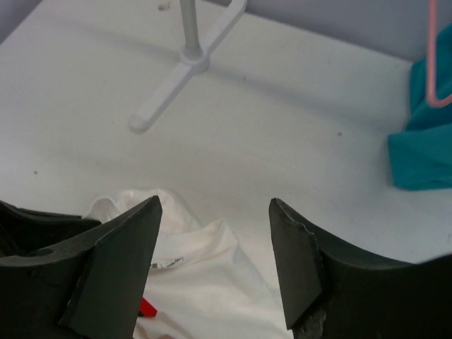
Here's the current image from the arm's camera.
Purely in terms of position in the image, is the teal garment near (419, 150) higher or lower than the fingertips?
higher

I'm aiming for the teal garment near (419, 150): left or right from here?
right

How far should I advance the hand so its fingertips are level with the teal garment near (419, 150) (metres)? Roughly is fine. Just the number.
0.18

